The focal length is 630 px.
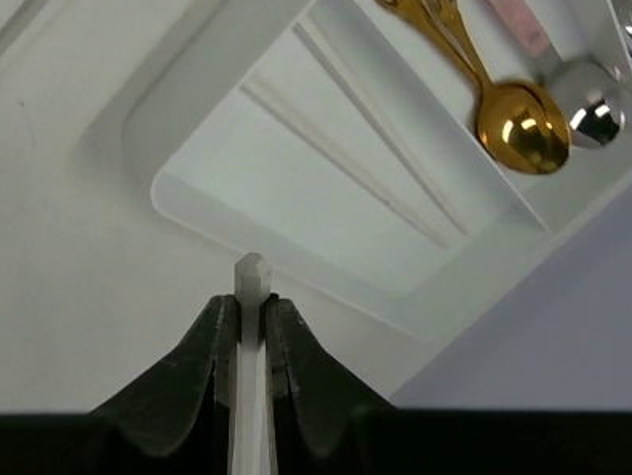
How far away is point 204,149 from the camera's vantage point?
26.4 centimetres

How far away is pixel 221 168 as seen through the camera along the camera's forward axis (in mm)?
276

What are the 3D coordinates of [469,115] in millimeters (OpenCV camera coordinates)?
(78, -63, 333)

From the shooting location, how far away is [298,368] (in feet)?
0.322

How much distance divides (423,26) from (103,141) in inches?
5.65

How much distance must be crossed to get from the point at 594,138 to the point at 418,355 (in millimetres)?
216

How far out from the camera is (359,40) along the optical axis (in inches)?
10.43

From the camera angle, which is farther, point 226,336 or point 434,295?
point 434,295

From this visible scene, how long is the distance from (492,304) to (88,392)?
32.8 centimetres

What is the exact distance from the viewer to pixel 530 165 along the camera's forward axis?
0.350 meters

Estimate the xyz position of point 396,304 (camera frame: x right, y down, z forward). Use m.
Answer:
(0.051, 0.044, 0.420)

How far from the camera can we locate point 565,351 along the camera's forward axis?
0.511 metres

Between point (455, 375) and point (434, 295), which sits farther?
point (455, 375)

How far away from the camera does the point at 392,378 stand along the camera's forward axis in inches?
20.05

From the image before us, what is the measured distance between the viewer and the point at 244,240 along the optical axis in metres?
0.295

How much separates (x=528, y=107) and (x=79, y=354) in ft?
0.852

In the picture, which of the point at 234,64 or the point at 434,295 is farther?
the point at 434,295

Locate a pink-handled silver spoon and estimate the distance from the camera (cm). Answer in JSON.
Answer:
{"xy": [596, 123], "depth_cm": 35.4}

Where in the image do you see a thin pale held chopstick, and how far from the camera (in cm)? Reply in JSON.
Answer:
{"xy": [252, 277], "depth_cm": 13.5}
